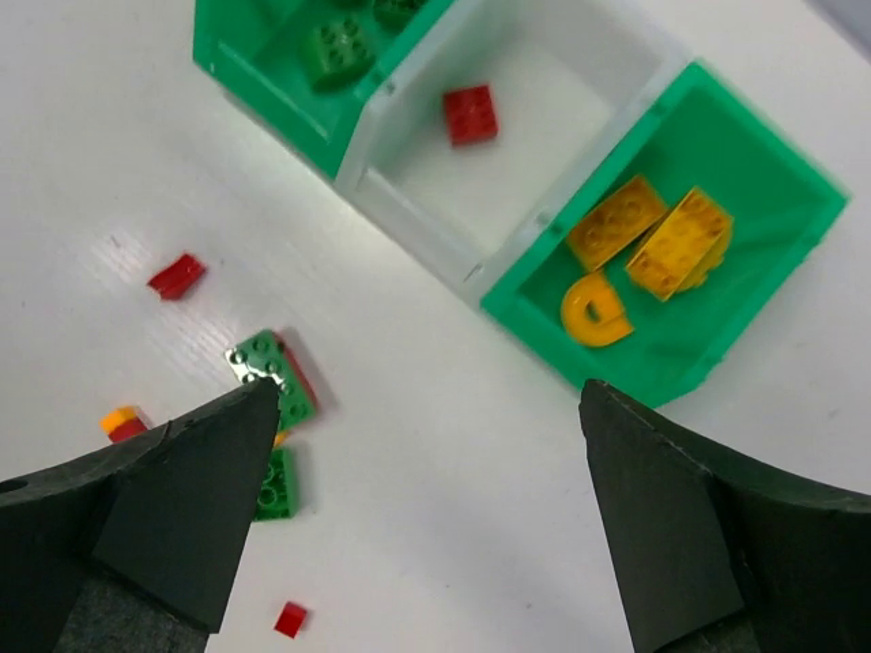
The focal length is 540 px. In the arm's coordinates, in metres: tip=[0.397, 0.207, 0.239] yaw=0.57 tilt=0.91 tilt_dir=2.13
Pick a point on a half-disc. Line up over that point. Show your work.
Half-disc: at (598, 309)
Going straight down, the gripper lands at: (437, 360)
Error right in the image ≈ 0.109 m
Error up in the image ≈ 0.035 m
Image right, in the arm's axes = (cos(yaw), sin(yaw)) = (cos(0.57), sin(0.57)) = (0.842, 0.540)
Image up, in the arm's axes = (-sin(yaw), cos(yaw)) = (-0.540, 0.842)
Move = error right · image right + error up · image up = 0.109 · (0.842, 0.540) + 0.035 · (-0.540, 0.842) = (0.073, 0.088) m
Goal = tip + move = (0.397, 0.207) + (0.073, 0.088) = (0.470, 0.295) m
Distance to move = √(0.073² + 0.088²) = 0.114 m
Lined up before the move (within 0.02 m)? 0.114 ≥ 0.02, so no
